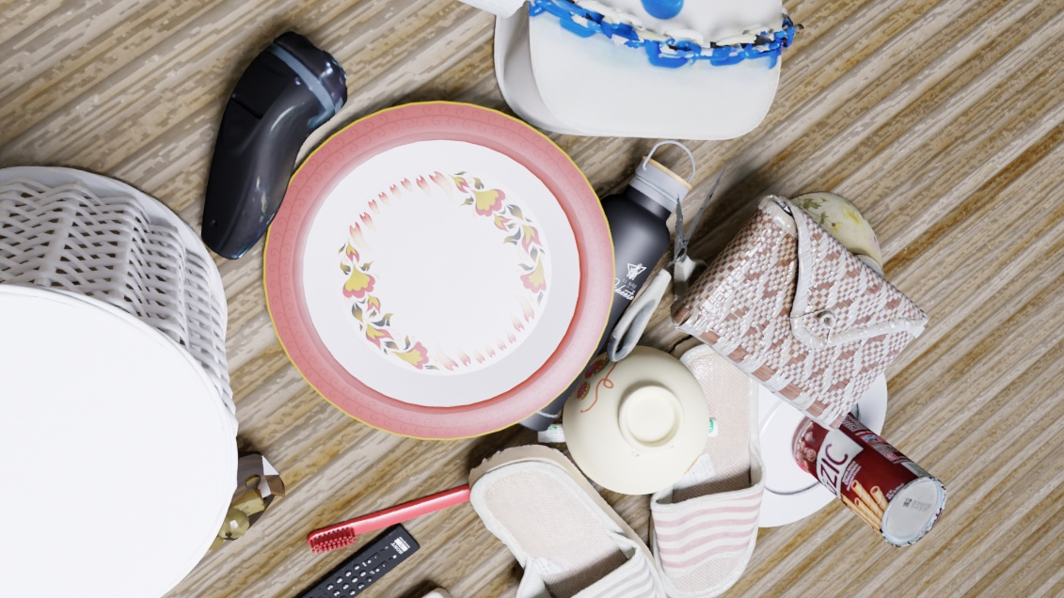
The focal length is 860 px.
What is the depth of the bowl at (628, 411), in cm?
65.6
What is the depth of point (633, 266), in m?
0.60
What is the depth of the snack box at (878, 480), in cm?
76.7
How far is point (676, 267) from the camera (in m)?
0.63
